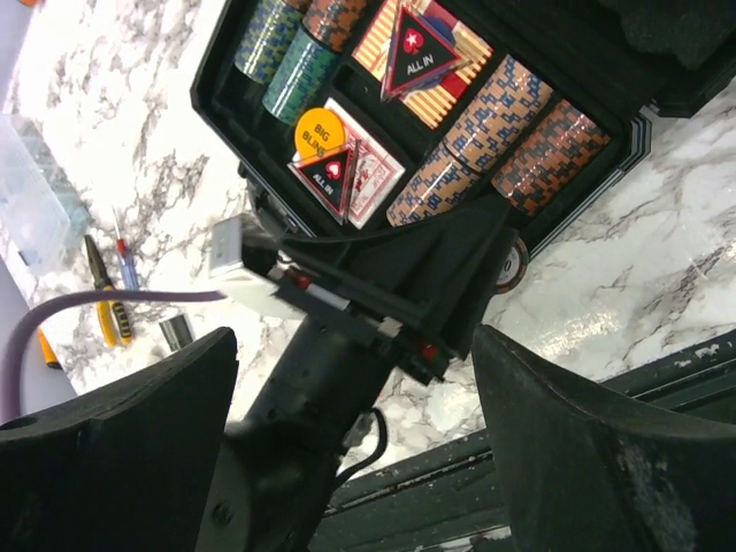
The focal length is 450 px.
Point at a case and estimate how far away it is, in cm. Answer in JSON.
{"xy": [573, 43], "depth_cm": 24.1}
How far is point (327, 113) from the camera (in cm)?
36.7
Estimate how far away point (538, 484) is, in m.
0.091
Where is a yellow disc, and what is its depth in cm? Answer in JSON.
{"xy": [320, 131], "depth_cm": 37.3}
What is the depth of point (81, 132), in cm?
59.3
